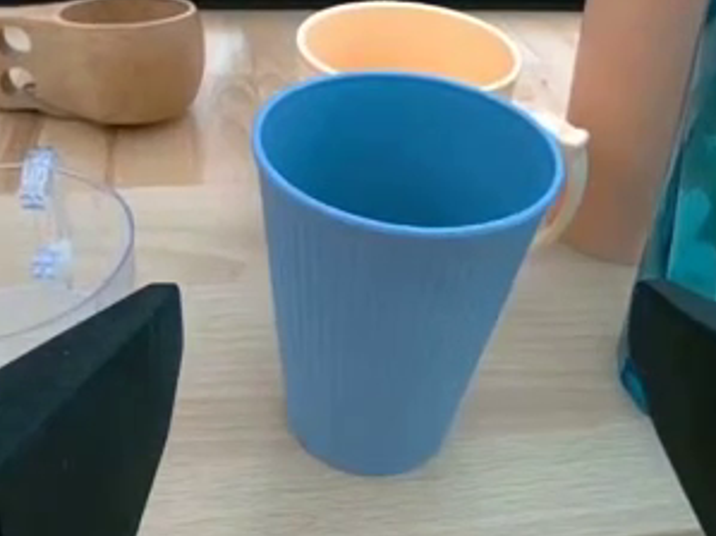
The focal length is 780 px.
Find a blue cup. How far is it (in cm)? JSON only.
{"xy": [398, 262], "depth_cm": 17.9}
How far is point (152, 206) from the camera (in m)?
0.352
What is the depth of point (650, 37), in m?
0.288
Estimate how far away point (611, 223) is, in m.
0.333
